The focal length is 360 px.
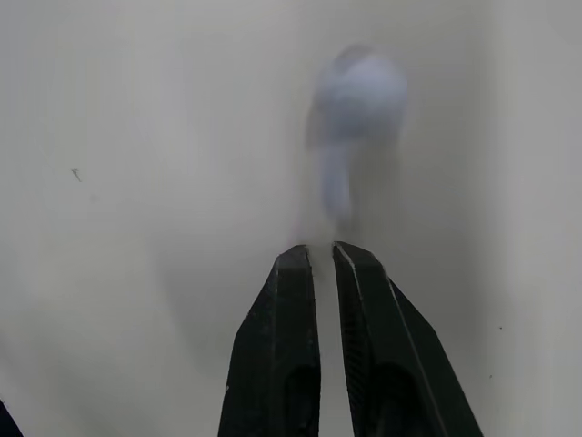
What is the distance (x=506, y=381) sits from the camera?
11.2 centimetres

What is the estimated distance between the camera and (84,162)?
3.80 inches

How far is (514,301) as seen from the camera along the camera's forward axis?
0.342 ft

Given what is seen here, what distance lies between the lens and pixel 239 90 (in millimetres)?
86

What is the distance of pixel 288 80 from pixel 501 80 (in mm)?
51

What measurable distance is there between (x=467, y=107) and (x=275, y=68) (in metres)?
0.047

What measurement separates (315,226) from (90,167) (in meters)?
0.064

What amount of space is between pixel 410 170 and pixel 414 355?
46 mm

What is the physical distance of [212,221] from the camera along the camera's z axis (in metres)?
0.099

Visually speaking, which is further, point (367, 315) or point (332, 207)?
point (332, 207)

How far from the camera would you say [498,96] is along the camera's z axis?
0.085 meters

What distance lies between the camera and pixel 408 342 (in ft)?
0.208

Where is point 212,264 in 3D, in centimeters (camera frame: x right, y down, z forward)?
(-2.3, 1.3, 10.3)

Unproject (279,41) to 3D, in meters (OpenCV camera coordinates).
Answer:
(-0.003, -0.041, 0.081)

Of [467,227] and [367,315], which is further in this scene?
[467,227]

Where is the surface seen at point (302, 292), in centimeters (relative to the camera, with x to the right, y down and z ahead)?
(0.2, 1.4, 7.1)

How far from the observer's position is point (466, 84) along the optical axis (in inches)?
3.27

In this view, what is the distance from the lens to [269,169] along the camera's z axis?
0.092 m

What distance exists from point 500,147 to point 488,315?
0.165 feet
